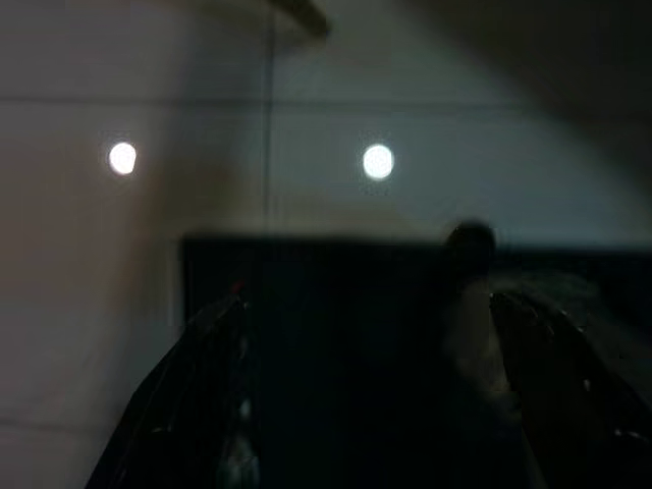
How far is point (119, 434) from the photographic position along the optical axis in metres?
0.068

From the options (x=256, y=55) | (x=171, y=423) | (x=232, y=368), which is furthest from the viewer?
(x=256, y=55)

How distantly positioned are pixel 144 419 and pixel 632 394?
0.081 meters

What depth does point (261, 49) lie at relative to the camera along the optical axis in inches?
24.05

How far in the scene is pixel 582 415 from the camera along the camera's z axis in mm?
74

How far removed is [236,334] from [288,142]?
0.548 m

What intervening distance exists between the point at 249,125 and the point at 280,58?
0.108 metres

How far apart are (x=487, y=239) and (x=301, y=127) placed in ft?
1.060

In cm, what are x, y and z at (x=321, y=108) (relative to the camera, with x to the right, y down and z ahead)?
(-1.2, -19.9, 60.9)

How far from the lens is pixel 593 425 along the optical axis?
7.0 cm

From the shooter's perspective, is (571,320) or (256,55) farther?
(256,55)

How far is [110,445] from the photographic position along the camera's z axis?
66mm

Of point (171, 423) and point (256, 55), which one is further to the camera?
point (256, 55)

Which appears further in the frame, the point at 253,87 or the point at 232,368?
the point at 253,87

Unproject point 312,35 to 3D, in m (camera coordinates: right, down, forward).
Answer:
(-0.025, -0.302, 0.599)

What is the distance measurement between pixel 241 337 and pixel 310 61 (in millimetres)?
576

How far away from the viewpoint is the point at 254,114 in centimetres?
62.3

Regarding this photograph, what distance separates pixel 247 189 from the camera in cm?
63.6

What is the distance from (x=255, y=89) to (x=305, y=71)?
79 millimetres

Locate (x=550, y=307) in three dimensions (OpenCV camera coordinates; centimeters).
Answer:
(4.8, 1.4, 9.0)

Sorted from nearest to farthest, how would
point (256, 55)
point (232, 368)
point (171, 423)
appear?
point (171, 423) < point (232, 368) < point (256, 55)

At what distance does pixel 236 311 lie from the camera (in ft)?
0.337

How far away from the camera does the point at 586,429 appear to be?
0.235 ft
